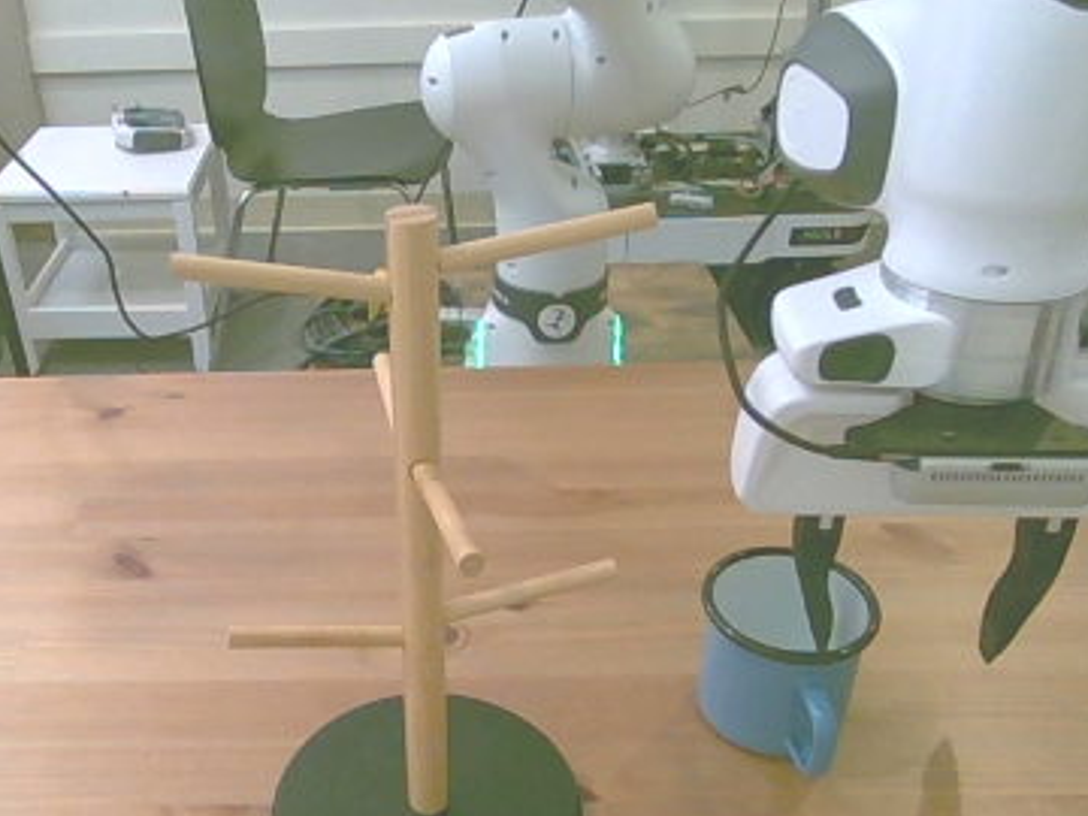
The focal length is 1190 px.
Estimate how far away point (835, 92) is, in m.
0.53
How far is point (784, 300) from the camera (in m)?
0.57
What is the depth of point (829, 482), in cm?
57.4
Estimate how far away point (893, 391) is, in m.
0.54
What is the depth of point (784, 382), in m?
0.55
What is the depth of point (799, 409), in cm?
55.3
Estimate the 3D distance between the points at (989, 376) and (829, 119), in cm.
13.5
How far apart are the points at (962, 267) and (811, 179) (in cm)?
9.5
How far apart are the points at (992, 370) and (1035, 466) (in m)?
0.08
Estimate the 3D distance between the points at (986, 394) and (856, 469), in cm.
7.2
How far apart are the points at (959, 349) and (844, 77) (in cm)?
13.0
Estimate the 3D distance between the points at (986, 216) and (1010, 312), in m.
0.04
